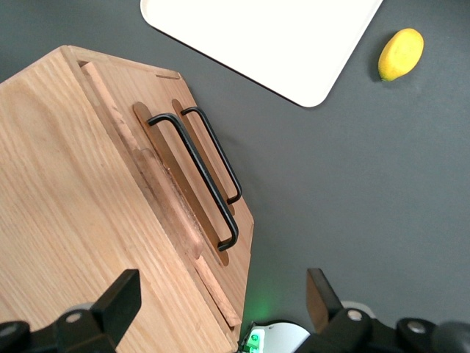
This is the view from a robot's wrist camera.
To line the tool tip up with the handle at <169, 117>, do you move up or down in the image?
Options: down | up
-> up
What distance along the pointing axis separates the jaws from the handle at <169, 117>?
Options: 14.8 centimetres | 8.5 centimetres | 4.9 centimetres | 2.8 centimetres
-> 14.8 centimetres
Which direction, left or right, aligns the end effector with the handle at <169, 117>?
Options: right | left
-> left
